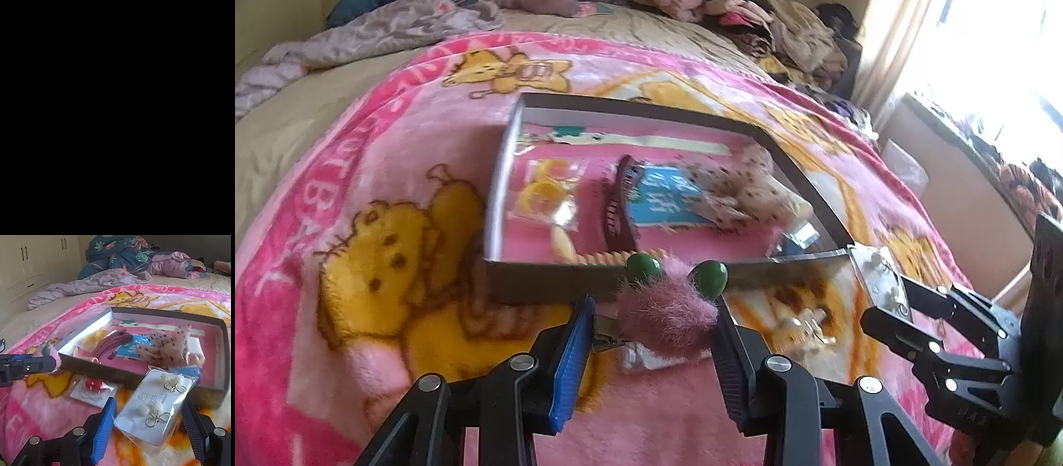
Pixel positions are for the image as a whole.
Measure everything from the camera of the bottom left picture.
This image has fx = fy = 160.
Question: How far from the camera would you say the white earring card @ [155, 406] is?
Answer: 0.106 m

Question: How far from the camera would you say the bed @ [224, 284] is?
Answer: 0.850 m

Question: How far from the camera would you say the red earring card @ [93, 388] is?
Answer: 0.221 m

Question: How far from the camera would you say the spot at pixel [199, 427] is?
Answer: 0.068 m

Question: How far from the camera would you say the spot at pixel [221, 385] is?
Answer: 0.172 m

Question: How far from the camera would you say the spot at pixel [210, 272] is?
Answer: 1.345 m

